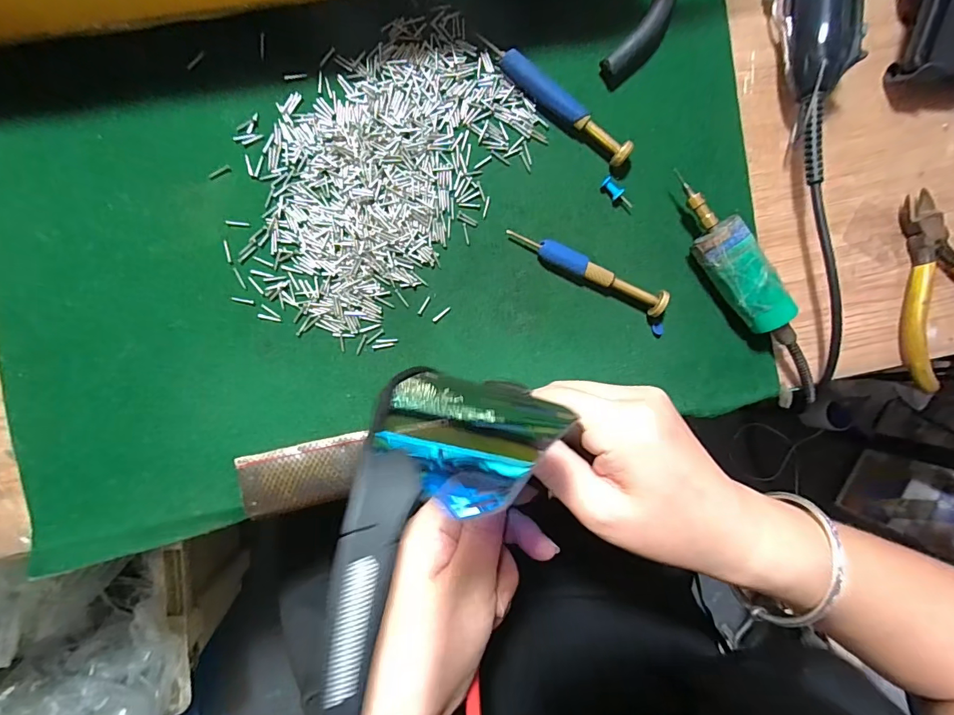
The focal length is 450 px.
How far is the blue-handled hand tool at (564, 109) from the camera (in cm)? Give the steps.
Edges: (478, 34), (628, 161)
True size across the view ≈ 11.0 cm
Size in pixels = √((628 - 478)² + (161 - 34)²) = 197 px
Depth = focal length × true size / size in pixels = 450 × 11.0 / 197 = 25.1 cm
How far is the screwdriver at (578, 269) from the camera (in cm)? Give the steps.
Edges: (505, 233), (668, 305)
True size across the view ≈ 10.1 cm
Size in pixels = √((668 - 505)² + (305 - 233)²) = 178 px
Depth = focal length × true size / size in pixels = 450 × 10.1 / 178 = 25.5 cm
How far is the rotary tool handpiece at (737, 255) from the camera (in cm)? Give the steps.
Edges: (679, 176), (777, 330)
True size across the view ≈ 10.4 cm
Size in pixels = √((777 - 679)² + (330 - 176)²) = 183 px
Depth = focal length × true size / size in pixels = 450 × 10.4 / 183 = 25.6 cm
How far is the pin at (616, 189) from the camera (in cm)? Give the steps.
Edges: (604, 177), (631, 208)
True size across the view ≈ 2.4 cm
Size in pixels = √((631 - 604)² + (208 - 177)²) = 41 px
Depth = focal length × true size / size in pixels = 450 × 2.4 / 41 = 26.3 cm
